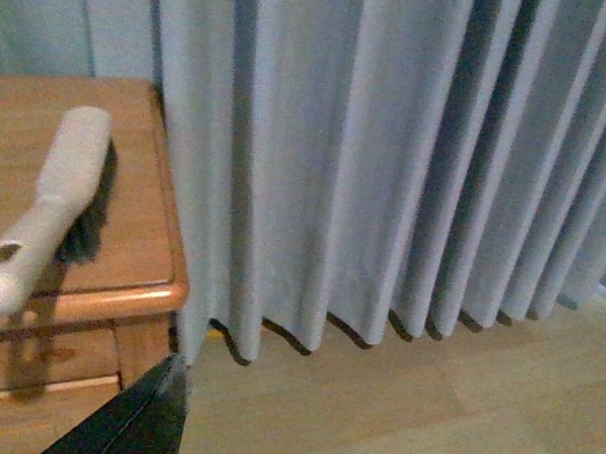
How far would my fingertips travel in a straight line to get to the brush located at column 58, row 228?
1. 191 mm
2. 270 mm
2
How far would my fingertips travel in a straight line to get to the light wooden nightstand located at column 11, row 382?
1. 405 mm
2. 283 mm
1
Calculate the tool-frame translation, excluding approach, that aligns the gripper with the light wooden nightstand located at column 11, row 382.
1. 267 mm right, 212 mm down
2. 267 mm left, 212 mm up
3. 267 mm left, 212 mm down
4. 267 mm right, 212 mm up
3
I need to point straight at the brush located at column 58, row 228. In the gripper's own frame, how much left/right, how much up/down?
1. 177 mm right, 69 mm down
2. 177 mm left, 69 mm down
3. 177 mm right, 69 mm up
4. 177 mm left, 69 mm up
2
